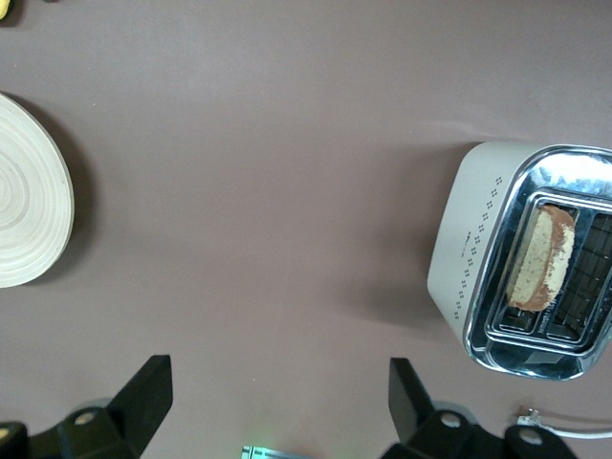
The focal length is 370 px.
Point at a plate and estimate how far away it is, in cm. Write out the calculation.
Pixel: (36, 198)
Edge pixels: (37, 121), (37, 276)
Apparent span = 276 − 121 = 155 px
Actual span ≈ 22.7 cm
Depth = focal length × actual span / apparent span = 370 × 22.7 / 155 = 54.2 cm
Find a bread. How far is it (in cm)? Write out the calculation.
Pixel: (545, 252)
Edge pixels: (526, 310), (559, 208)
Apparent span = √((559 − 526)² + (310 − 208)²) = 107 px
Actual span ≈ 10.1 cm
Depth = focal length × actual span / apparent span = 370 × 10.1 / 107 = 34.9 cm
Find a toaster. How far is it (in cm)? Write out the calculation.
Pixel: (504, 181)
Edge pixels: (516, 374), (524, 144)
Apparent span = √((524 − 516)² + (374 − 144)²) = 230 px
Actual span ≈ 25.1 cm
Depth = focal length × actual span / apparent span = 370 × 25.1 / 230 = 40.4 cm
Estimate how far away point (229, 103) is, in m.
0.514
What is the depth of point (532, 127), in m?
0.506
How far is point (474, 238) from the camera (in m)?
0.411
